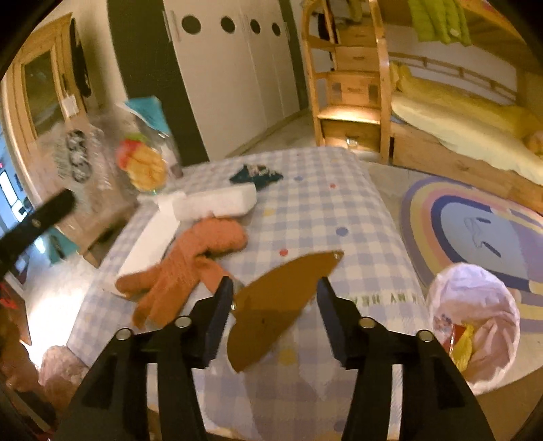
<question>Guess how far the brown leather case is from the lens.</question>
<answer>169mm.</answer>
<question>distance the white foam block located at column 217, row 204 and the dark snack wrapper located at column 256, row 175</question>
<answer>103mm.</answer>
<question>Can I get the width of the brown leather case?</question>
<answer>50mm.</answer>
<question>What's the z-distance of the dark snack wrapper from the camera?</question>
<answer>323mm.</answer>
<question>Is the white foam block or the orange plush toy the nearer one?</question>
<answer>The orange plush toy.</answer>
